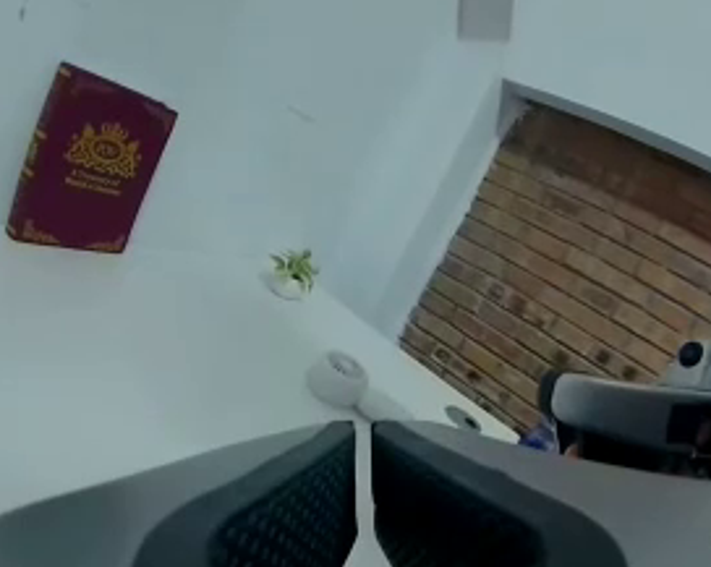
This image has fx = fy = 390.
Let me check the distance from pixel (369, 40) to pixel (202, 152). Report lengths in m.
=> 0.409 meters
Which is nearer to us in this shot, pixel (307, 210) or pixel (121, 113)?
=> pixel (121, 113)
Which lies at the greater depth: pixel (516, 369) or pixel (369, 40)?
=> pixel (516, 369)
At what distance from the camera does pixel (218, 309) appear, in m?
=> 0.545 meters
